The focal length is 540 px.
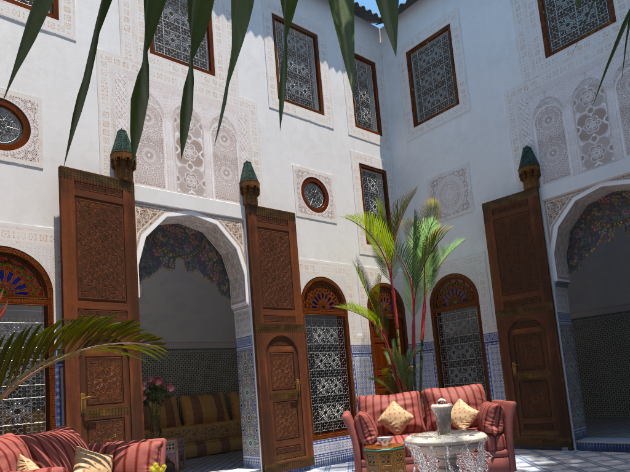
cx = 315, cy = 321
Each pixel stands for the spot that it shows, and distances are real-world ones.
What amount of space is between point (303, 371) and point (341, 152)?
2.60m

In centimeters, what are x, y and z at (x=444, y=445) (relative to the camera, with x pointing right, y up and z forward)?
(61, -58, 252)

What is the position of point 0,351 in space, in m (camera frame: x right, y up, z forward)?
(-3.29, -0.32, 5.64)

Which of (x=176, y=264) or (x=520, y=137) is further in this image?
(x=176, y=264)

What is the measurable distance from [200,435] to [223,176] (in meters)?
2.98

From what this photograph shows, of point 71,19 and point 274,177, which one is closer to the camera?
point 71,19

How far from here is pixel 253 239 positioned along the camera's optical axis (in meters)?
5.02

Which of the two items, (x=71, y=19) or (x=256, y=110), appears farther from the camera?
(x=256, y=110)

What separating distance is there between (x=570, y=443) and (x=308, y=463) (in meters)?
2.41

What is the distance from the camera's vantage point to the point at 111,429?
3927 mm

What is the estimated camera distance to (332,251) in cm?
578

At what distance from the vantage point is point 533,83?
5.33 metres

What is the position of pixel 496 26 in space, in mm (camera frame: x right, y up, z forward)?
(1908, 3092, 5656)

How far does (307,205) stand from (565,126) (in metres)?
2.58

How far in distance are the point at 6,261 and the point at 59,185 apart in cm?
66

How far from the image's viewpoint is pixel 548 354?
5.10m

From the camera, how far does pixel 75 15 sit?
14.1 feet

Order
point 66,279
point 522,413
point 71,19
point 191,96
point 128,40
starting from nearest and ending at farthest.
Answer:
point 191,96 < point 66,279 < point 71,19 < point 128,40 < point 522,413

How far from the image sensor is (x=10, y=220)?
3.76 m

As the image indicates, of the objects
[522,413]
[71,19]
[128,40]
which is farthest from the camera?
[522,413]

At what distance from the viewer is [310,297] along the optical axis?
18.0 ft

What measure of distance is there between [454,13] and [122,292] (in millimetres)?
4846

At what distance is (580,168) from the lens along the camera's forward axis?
4969 millimetres
